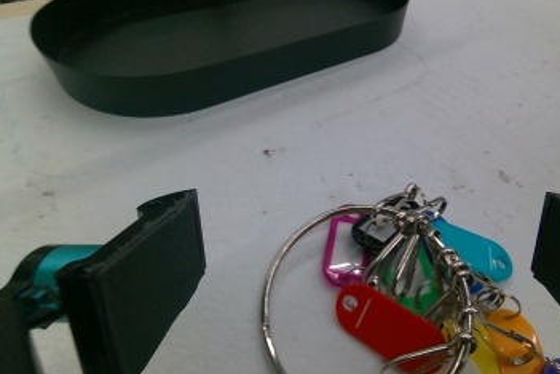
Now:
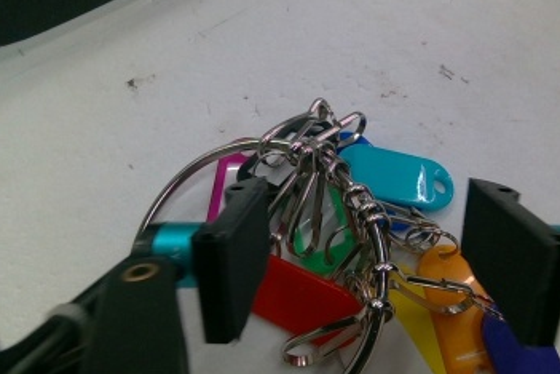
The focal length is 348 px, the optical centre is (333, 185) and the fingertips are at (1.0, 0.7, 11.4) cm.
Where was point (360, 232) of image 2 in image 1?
[447, 284]
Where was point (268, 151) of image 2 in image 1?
[378, 215]
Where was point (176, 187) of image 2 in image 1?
[303, 233]
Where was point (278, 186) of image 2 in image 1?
[383, 242]
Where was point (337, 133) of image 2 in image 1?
[426, 210]
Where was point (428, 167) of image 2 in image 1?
[492, 246]
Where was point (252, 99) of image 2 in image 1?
[355, 177]
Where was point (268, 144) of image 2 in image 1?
[380, 210]
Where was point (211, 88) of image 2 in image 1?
[325, 164]
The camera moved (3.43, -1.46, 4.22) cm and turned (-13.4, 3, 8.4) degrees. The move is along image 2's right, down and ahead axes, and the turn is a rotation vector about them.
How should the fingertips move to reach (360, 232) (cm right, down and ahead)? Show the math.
Same point in image 1: (447, 284)
Lens distortion: small
Corrected for the turn = (447, 284) rotated by (13.4, -3, -8.4) degrees = (431, 184)
Shift in x = 431 - 360 = 71 px
Pixels from centre = 431 - 333 = 98 px
Depth = (focal length * move right - pixels from centre * move ahead) / shift = (348 * 3.43 - 98 * 4.22) / 71 = (1193.64 - 413.56) / 71 = 780.08 / 71 = 11.0 cm
Right of the camera = (x - centre x) * depth / focal length = (360 - 333) * 11.0 / 348 = 0.9 cm
Down from the camera = (y - centre y) * depth / focal length = (232 - 185) * 11.0 / 348 = 1.5 cm
Offset = (right, down, depth) - fingertips = (0.9, 1.5, 11.0) - (1.0, 0.7, 11.4) = (-0.1, 0.8, -0.4) cm
Between the fingers? yes
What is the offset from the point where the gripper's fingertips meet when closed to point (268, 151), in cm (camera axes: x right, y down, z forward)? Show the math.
Same point in image 1: (378, 215)
Lens distortion: small
Corrected for the turn = (378, 215) rotated by (13.4, -3, -8.4) degrees = (358, 128)
Shift in x = 358 - 268 = 90 px
Pixels from centre = 358 - 333 = 25 px
Depth = (focal length * move right - pixels from centre * move ahead) / shift = (348 * 3.43 - 25 * 4.22) / 90 = (1193.64 - 105.5) / 90 = 1088.14 / 90 = 12.1 cm
Right of the camera = (x - centre x) * depth / focal length = (268 - 333) * 12.1 / 348 = -2.3 cm
Down from the camera = (y - centre y) * depth / focal length = (151 - 185) * 12.1 / 348 = -1.2 cm
Offset = (right, down, depth) - fingertips = (-2.3, -1.2, 12.1) - (1.0, 0.7, 11.4) = (-3.3, -1.9, 0.7) cm
Between the fingers? maybe
